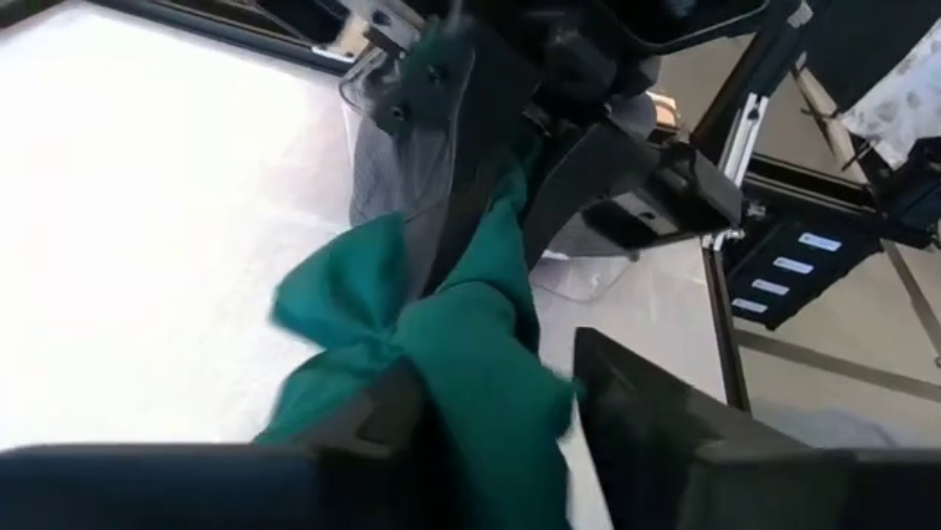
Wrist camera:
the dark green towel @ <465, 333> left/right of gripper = left
